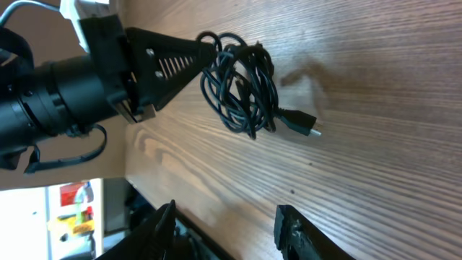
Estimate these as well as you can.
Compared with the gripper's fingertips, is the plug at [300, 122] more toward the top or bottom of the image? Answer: top
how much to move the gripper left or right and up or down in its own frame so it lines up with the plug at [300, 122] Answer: right 7.5 cm, down 2.5 cm
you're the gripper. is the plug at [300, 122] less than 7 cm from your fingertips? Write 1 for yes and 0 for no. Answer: 0
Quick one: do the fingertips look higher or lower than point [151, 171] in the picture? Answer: lower
